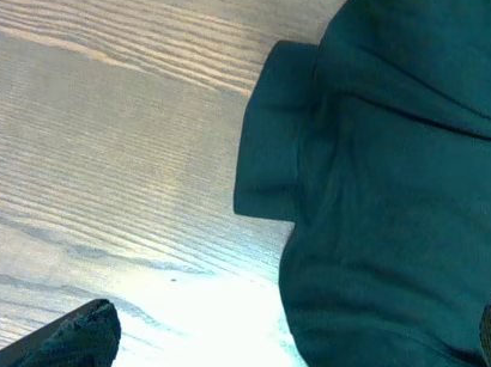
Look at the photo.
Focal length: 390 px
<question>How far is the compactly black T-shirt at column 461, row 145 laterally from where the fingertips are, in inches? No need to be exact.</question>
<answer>right: 7 inches</answer>
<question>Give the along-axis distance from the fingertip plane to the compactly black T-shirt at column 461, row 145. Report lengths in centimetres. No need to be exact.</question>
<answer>approximately 31 centimetres</answer>
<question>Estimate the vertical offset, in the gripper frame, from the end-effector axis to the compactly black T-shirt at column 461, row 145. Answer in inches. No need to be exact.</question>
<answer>down: 3 inches</answer>
